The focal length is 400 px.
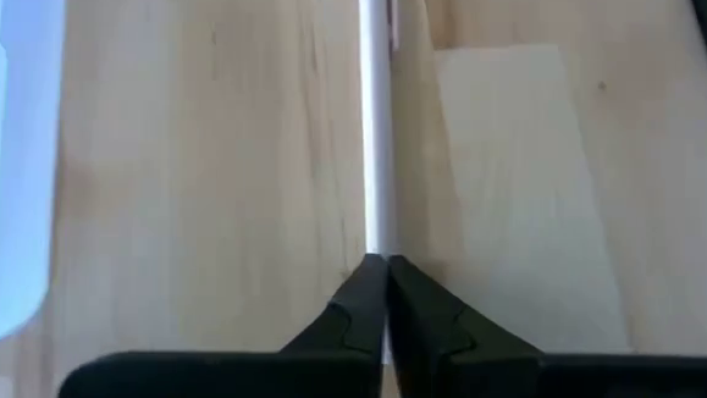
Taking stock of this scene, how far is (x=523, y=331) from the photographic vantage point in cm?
10.1

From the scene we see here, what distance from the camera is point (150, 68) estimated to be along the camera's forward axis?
0.12m

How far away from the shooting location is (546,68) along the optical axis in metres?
0.12

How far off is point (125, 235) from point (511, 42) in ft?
0.41

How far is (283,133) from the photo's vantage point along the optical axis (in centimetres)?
11.4

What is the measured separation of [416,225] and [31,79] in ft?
0.39

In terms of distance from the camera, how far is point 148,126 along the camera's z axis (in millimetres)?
114

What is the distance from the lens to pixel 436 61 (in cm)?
11.3

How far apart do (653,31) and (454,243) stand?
9.3 centimetres

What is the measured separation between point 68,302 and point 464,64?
0.417ft

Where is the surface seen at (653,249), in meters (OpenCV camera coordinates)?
(0.084, 0.014, 0.108)

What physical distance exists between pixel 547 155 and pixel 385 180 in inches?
1.86

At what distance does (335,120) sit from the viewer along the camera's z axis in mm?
111

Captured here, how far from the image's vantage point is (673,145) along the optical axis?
114 mm

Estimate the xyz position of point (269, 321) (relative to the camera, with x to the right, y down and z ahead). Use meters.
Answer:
(-0.022, 0.032, 0.102)

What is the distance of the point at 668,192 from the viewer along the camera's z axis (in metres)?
0.11

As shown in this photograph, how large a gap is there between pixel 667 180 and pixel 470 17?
74mm

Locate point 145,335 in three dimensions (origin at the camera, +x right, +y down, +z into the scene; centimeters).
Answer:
(-5.5, 3.6, 10.3)
